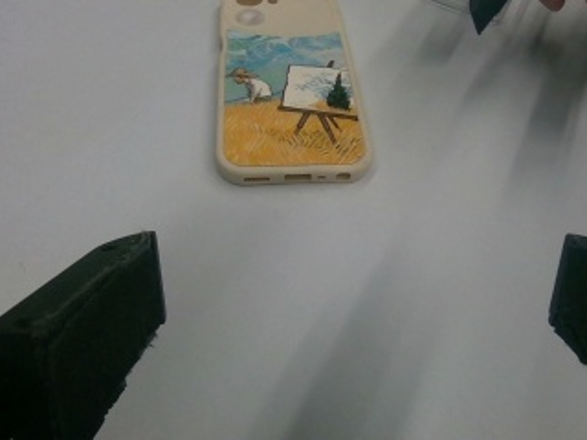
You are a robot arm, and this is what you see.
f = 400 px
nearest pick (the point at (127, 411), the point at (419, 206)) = point at (127, 411)
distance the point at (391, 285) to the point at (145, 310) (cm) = 12.4
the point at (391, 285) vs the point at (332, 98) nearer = point at (391, 285)
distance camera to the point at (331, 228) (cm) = 19.5
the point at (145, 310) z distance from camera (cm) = 8.2
